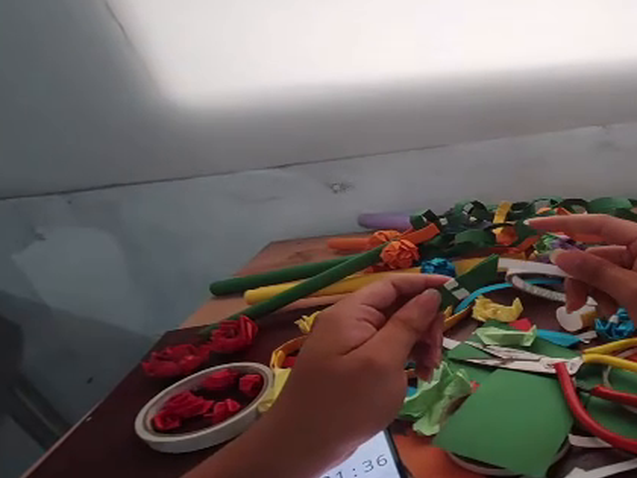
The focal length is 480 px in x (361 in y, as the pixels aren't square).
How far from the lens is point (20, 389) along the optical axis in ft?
3.824

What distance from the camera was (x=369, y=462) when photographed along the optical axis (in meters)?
0.307

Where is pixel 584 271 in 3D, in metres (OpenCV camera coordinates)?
(0.149, 0.026, 0.248)

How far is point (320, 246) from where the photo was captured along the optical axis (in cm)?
73.3

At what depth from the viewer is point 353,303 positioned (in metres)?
0.269

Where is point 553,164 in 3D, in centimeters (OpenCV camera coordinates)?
(34.6, -15.4, 66.3)

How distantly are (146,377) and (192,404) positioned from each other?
8.1 cm

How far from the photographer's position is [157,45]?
71.5 cm

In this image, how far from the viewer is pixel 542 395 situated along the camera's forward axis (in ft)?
0.996

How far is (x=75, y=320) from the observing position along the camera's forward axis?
1.059 meters

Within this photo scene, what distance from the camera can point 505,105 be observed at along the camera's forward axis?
24.72 inches

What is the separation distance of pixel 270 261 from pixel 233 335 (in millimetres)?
241

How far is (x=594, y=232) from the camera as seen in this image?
24.9 cm

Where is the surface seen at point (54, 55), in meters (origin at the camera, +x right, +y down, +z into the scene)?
(-0.295, -0.303, 0.758)
